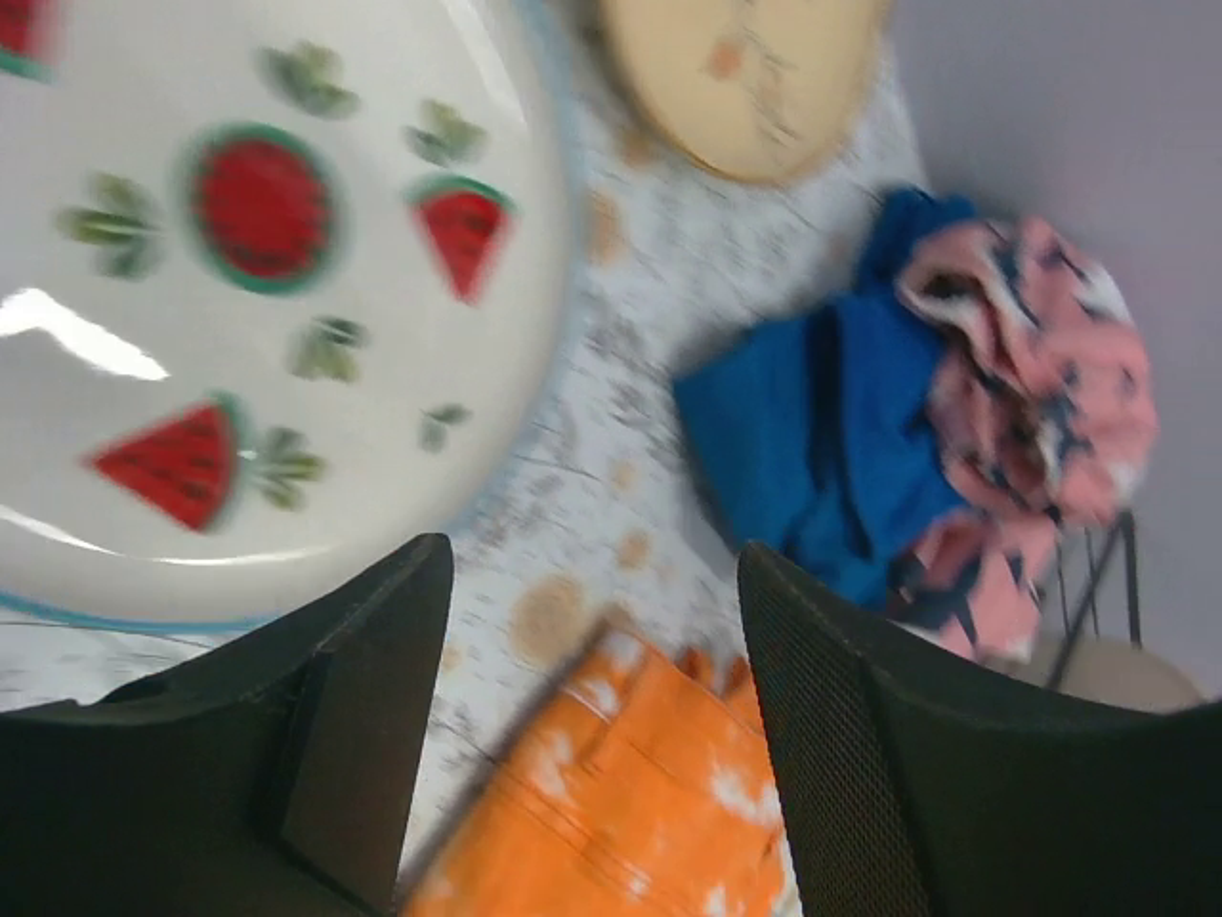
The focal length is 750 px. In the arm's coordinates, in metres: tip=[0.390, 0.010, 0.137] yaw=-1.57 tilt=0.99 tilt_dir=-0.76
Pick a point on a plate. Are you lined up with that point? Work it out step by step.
Plate: pixel (291, 234)
Going straight down, the gripper lands at: (321, 466)
Gap right in the picture ≈ -0.005 m
Gap up in the picture ≈ 0.067 m
Picture right, in the arm's axes = (cos(yaw), sin(yaw)) = (cos(-1.57), sin(-1.57)) = (0.001, -1.000)
Picture up, in the arm's axes = (-sin(yaw), cos(yaw)) = (1.000, 0.001)
Move = gap right · picture right + gap up · picture up = -0.005 · (0.001, -1.000) + 0.067 · (1.000, 0.001) = (0.067, 0.005) m
Goal = tip + move = (0.390, 0.010) + (0.067, 0.005) = (0.457, 0.015) m
Distance to move = √(0.067² + 0.005²) = 0.067 m
Lined up (within 0.02 m)? 0.067 ≥ 0.02, so no
